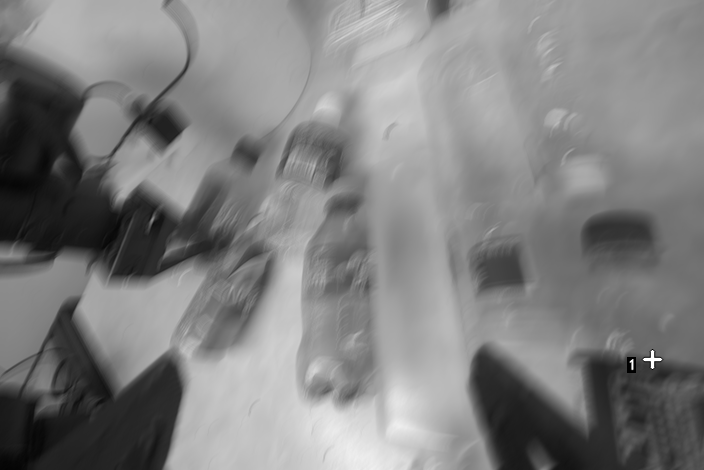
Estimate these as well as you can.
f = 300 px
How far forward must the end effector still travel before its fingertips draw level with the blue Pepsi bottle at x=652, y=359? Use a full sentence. Counting only the direction the gripper points, the blue Pepsi bottle at x=652, y=359 is ahead of the jaw tips by 2.6 cm.
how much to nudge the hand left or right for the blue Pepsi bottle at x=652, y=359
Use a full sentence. Seen from the wrist camera, the blue Pepsi bottle at x=652, y=359 is offset from the fingertips by 14.8 cm right.
